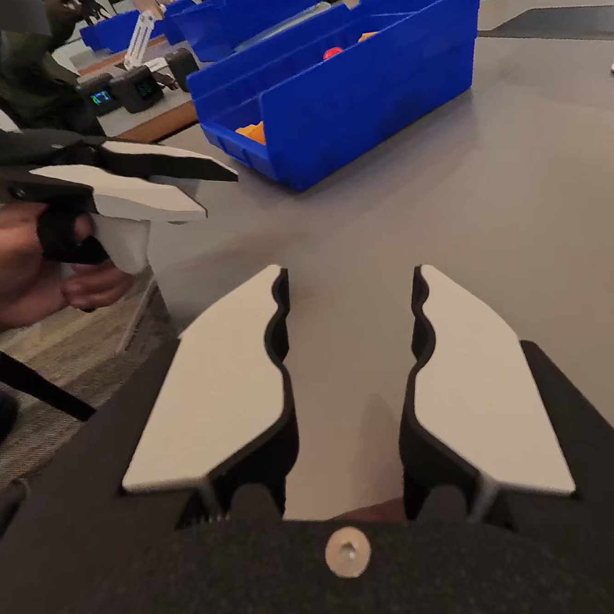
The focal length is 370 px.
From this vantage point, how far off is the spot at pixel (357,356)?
About 8.8 in
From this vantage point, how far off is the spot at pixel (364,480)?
About 6.9 in
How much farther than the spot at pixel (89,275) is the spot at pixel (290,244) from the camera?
About 1.9 in
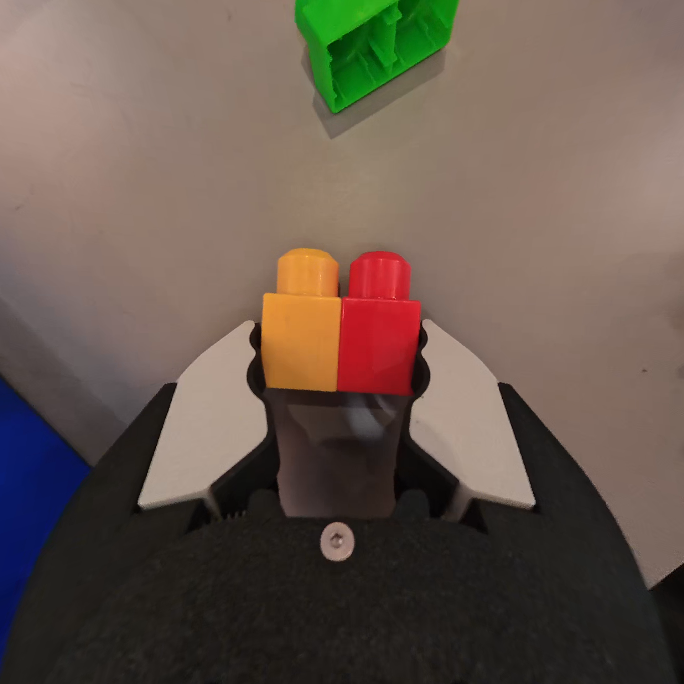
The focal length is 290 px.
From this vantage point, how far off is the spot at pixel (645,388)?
About 5.6 in
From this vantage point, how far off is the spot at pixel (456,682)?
About 1.4 in
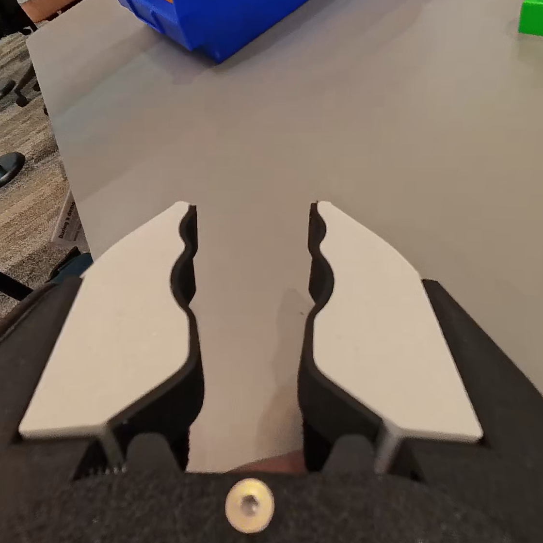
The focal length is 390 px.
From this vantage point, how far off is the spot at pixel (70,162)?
About 12.9 in
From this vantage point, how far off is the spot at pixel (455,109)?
About 8.6 in
